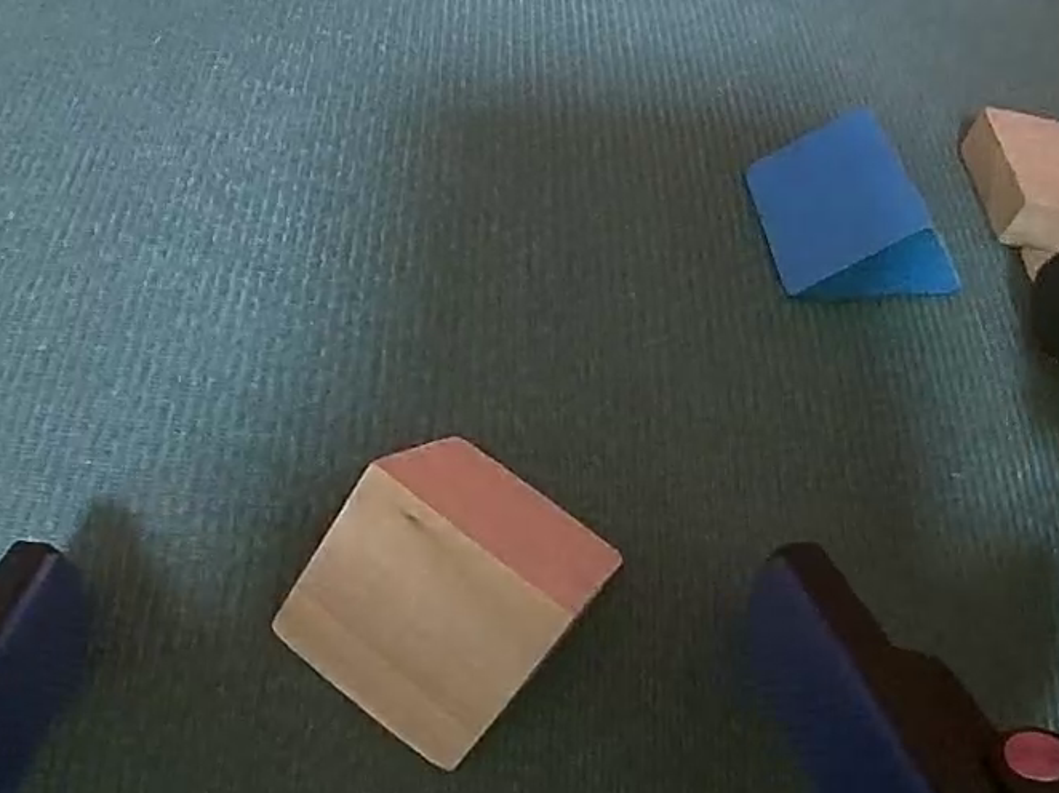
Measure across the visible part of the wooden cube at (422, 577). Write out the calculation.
Physical span ≈ 2.9 cm
Edge pixels: (339, 510), (537, 668)
Apparent span = √((537 - 339)² + (668 - 510)²) = 253 px
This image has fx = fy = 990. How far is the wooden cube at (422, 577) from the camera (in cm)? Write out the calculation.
Distance = focal length × physical span / apparent span = 990 × 2.9 / 253 = 11.3 cm
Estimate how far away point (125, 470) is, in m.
0.132
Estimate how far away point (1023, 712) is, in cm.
11.6
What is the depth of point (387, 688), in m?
0.112
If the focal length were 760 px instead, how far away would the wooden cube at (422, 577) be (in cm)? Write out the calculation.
Distance = focal length × physical span / apparent span = 760 × 2.9 / 253 = 8.7 cm
